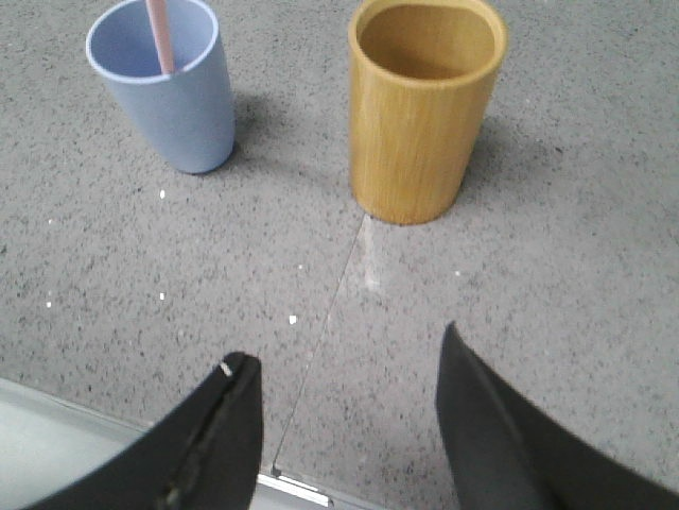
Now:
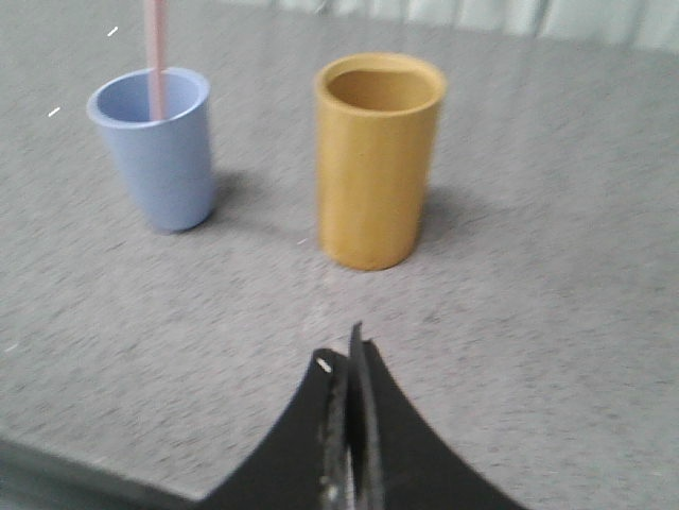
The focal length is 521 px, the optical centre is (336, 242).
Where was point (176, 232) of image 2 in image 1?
[198, 174]
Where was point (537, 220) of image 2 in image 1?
[594, 162]
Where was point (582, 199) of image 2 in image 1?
[647, 135]
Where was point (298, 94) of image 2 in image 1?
out of view
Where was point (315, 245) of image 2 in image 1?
[349, 193]
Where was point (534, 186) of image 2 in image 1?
[594, 118]
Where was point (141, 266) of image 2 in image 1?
[166, 214]
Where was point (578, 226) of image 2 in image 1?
[640, 171]
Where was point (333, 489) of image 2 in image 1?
on the gripper
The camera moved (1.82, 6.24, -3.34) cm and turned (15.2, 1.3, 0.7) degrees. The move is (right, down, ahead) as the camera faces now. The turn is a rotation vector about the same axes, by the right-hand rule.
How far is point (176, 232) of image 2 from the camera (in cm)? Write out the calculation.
Same point in image 1: (198, 174)
Lens distortion: small
Corrected for the turn = (198, 174) rotated by (-15.2, -1.3, -0.7) degrees = (185, 315)
Shift in y = 315 − 232 = 83 px
Pixels from centre = 315 − 242 = 73 px
Depth = (focal length × move down − pixels from centre × move ahead) ÷ shift = (521 × 6.24 − 73 × (-3.34)) ÷ 83 = (3251.04 − (-243.82)) ÷ 83 = 3494.86 ÷ 83 = 42.1 cm
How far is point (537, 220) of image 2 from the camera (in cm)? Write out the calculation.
Same point in image 1: (594, 162)
Lens distortion: small
Corrected for the turn = (594, 162) rotated by (-15.2, -1.3, -0.7) degrees = (578, 298)
Shift in y = 298 − 220 = 78 px
Pixels from centre = 298 − 242 = 56 px
Depth = (focal length × move down − pixels from centre × move ahead) ÷ shift = (521 × 6.24 − 56 × (-3.34)) ÷ 78 = (3251.04 − (-187.04)) ÷ 78 = 3438.08 ÷ 78 = 44.1 cm
